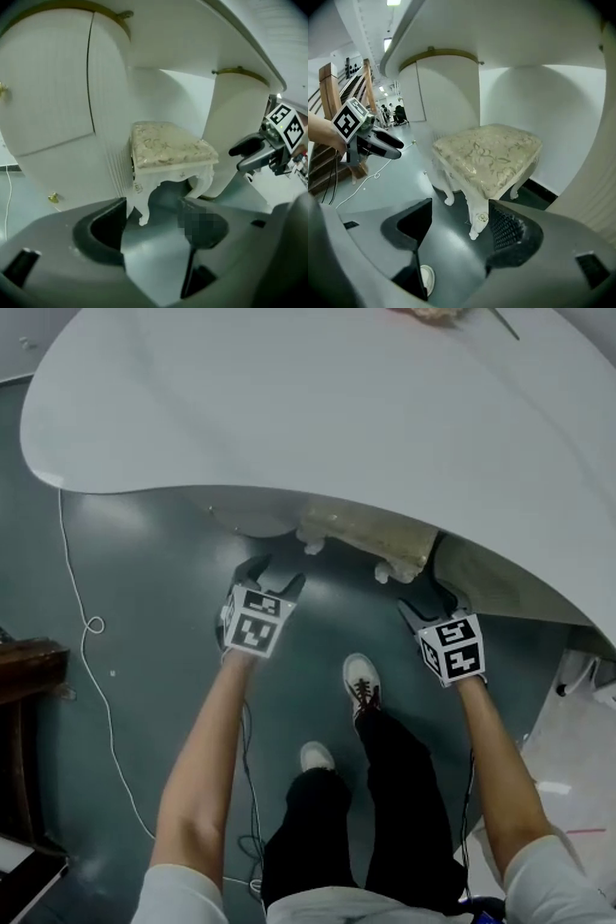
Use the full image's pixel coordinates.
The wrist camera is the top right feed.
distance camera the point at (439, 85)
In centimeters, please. 26.5
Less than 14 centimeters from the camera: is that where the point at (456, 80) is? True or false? false
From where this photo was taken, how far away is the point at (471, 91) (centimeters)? 33.5
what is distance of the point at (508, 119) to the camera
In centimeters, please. 53.4
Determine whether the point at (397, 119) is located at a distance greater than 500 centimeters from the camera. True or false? false
